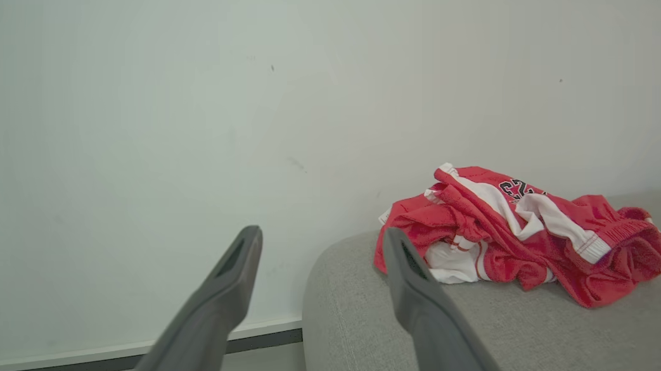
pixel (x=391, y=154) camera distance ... 60.7 centimeters
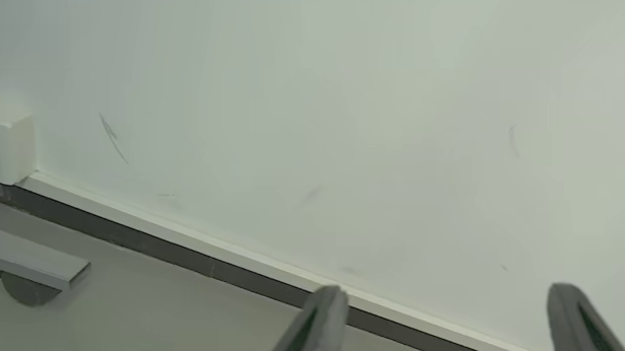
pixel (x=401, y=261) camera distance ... 68.1 centimeters
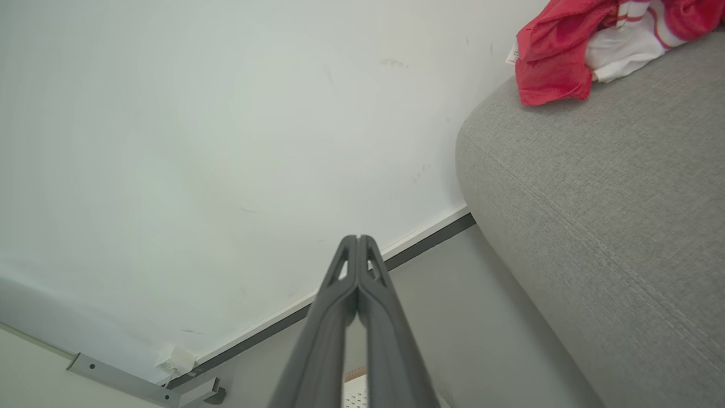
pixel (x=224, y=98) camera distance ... 49.3 centimeters
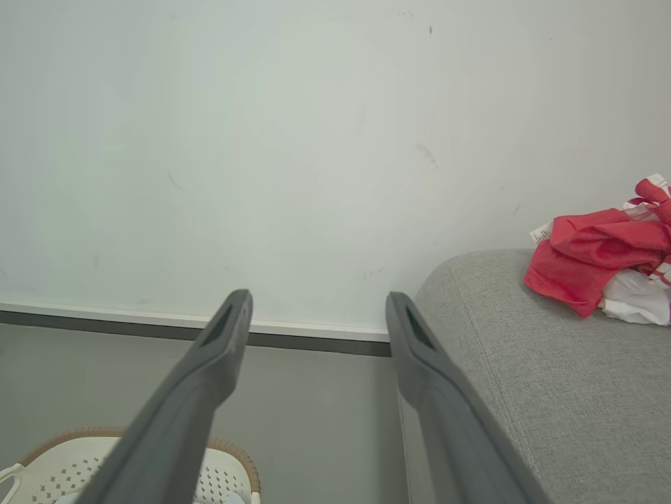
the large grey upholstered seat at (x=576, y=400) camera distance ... 24.5 centimeters
